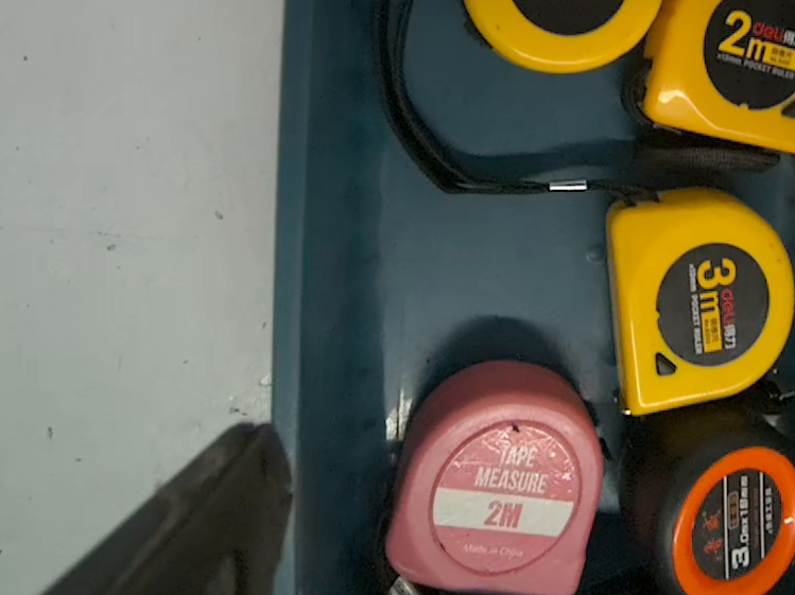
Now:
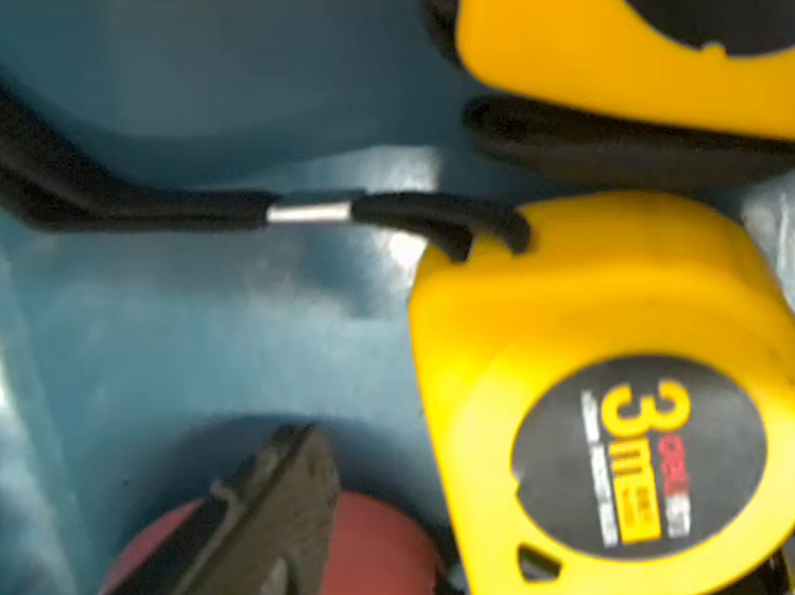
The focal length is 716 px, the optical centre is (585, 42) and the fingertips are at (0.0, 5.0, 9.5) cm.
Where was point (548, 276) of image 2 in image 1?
[673, 208]
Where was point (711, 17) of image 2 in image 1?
[743, 94]
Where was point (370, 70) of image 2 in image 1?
[583, 130]
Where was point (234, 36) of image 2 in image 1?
[531, 112]
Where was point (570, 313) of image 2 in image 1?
[684, 225]
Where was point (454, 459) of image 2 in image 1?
[628, 302]
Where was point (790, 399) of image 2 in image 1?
[778, 269]
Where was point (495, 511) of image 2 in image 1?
[646, 332]
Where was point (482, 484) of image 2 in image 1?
[641, 316]
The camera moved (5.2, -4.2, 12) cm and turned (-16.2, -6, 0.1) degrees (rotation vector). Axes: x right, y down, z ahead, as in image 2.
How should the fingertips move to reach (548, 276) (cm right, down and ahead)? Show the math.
In image 1: (673, 208)
Lens distortion: small
Without the rotation = (673, 208) rotated by (16.2, 6, -0.1) degrees = (748, 3)
Parallax in y = 3 − 276 = -273 px
Pixels from centre = 3 − 42 = -39 px
Depth = (focal length × move down − pixels from centre × move ahead) ÷ parallax = (716 × (-4.2) − (-39) × 12) ÷ (-273) = (-3007.2 − (-468)) ÷ (-273) = -2539.2 ÷ (-273) = 9.3 cm
Right of the camera = (x − centre x) × depth ÷ focal length = (548 − 585) × 9.3 ÷ 716 = -0.5 cm
Down from the camera = (y − centre y) × depth ÷ focal length = (276 − 42) × 9.3 ÷ 716 = 3.0 cm
Offset = (right, down, depth) − fingertips = (-0.5, 3.0, 9.3) − (0.0, 5.0, 9.5) = (-0.5, -2.0, -0.2) cm
If I closed now, would that point be between the fingertips? no
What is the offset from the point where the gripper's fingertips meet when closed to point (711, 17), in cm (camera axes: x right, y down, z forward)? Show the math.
In image 1: (743, 94)
Lens distortion: small, but non-square pixels can throw off triangulation
Depth ≈ 7.6 cm
Right of the camera = (x − centre x) × depth ÷ focal length = (711 − 585) × 7.6 ÷ 716 = 1.3 cm
Down from the camera = (y − centre y) × depth ÷ focal length = (17 − 42) × 7.6 ÷ 716 = -0.3 cm
Offset = (right, down, depth) − fingertips = (1.3, -0.3, 7.6) − (0.0, 5.0, 9.5) = (1.3, -5.3, -1.9) cm
If I closed now, would that point be between the fingertips? no
